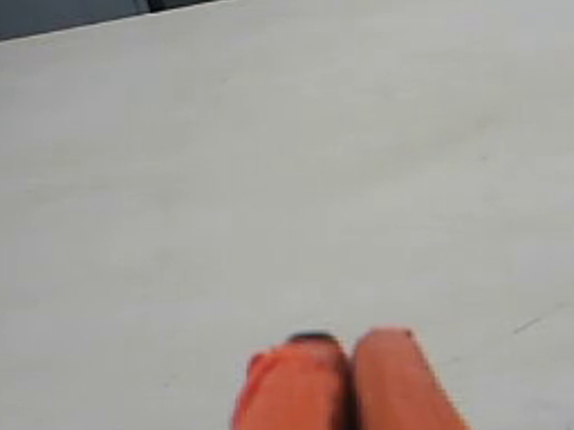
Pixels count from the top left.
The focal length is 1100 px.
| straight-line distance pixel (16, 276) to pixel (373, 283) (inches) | 6.9 |
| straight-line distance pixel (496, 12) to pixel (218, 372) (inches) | 11.9 |
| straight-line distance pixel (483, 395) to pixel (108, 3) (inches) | 29.2 |
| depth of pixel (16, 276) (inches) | 20.4 |
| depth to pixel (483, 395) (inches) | 15.1 |
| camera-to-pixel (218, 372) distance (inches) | 16.8 |
